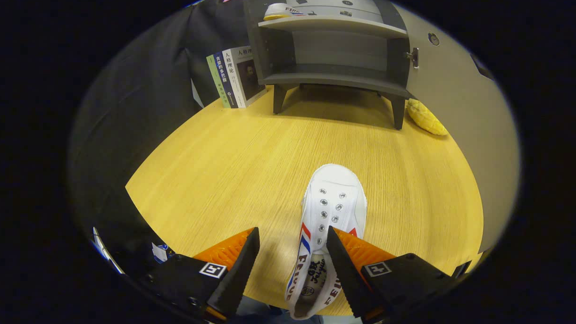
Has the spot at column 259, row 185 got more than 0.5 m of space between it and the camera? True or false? false
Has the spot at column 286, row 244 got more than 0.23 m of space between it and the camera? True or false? false
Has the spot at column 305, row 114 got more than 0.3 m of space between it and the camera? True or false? true
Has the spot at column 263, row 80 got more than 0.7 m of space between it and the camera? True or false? false
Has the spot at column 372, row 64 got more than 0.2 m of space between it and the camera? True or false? true
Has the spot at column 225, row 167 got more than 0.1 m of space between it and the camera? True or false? true
